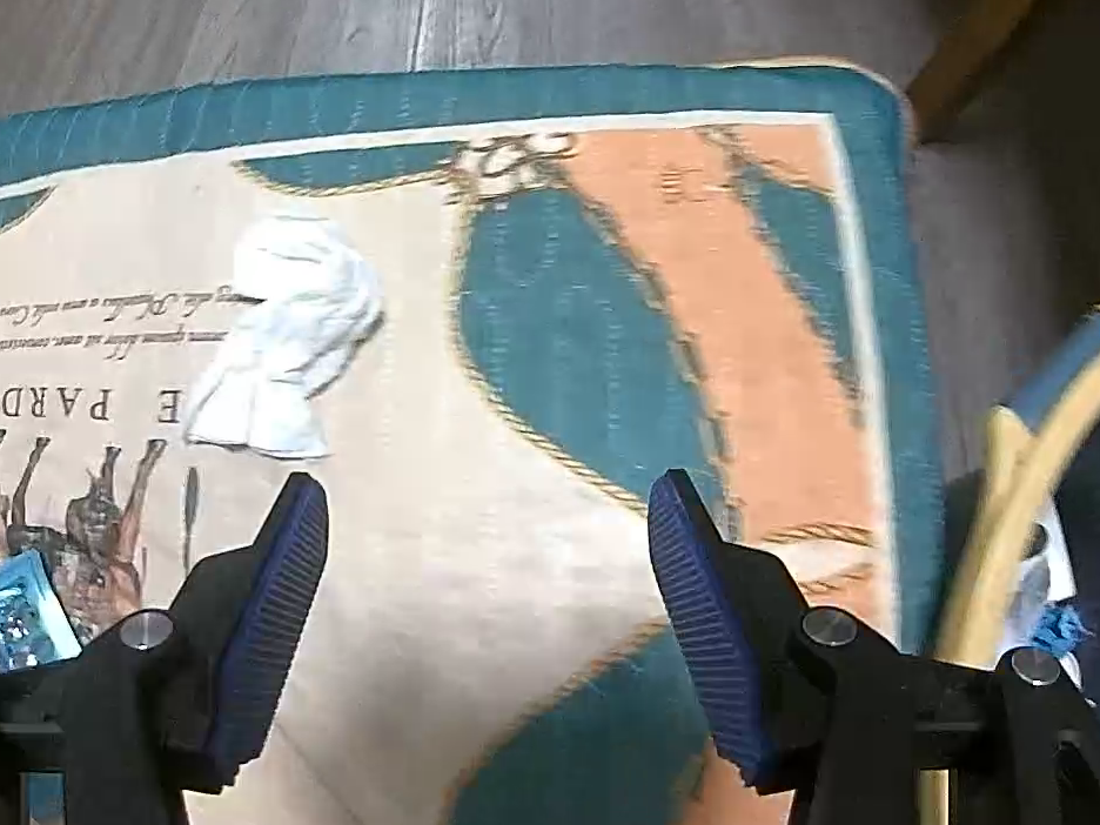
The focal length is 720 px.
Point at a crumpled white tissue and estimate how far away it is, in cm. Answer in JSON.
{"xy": [296, 353], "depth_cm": 24.4}
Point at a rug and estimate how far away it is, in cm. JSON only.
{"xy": [615, 276], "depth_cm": 24.7}
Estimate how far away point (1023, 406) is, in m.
0.185
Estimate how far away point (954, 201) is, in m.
0.490
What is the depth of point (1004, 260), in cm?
46.7
